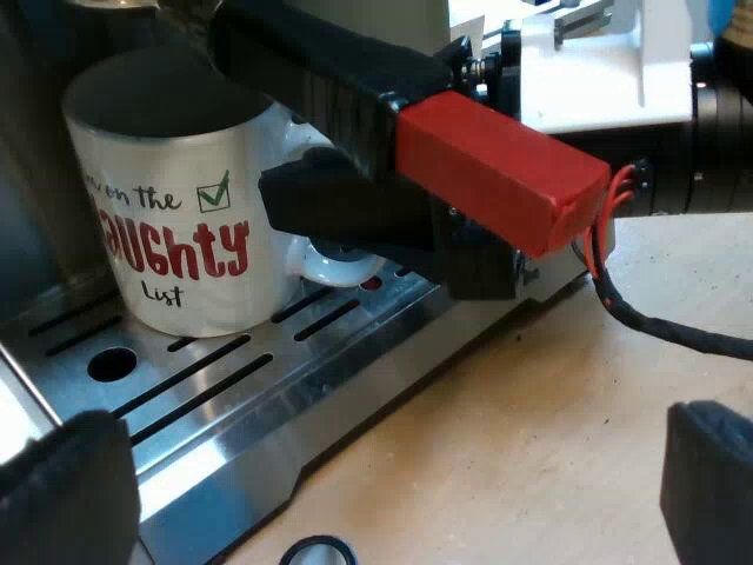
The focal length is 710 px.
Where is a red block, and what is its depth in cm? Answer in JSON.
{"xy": [494, 165], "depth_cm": 14.8}
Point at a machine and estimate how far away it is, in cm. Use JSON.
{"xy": [30, 153], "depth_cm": 28.2}
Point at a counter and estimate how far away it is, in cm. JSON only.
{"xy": [530, 389], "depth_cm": 35.8}
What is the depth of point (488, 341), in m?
0.38
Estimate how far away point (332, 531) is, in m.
0.30
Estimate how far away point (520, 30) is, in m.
0.24
